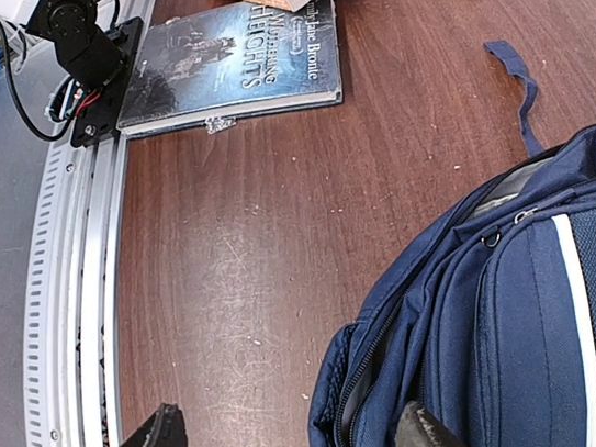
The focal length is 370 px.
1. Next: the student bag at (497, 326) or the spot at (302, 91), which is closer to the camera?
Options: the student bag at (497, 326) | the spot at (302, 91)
the student bag at (497, 326)
